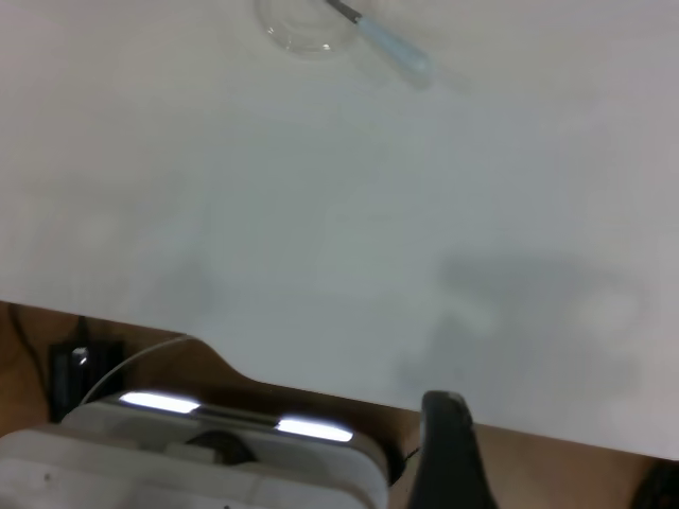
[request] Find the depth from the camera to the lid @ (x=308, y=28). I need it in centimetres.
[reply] 46.2 centimetres
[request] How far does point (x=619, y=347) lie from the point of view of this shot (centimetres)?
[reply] 44.3 centimetres
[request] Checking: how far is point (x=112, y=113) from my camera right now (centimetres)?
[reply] 47.7 centimetres
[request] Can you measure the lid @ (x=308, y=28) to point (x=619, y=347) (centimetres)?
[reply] 31.0 centimetres
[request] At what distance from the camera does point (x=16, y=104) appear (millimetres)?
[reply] 485 millimetres
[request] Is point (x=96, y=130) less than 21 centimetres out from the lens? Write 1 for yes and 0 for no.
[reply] 0
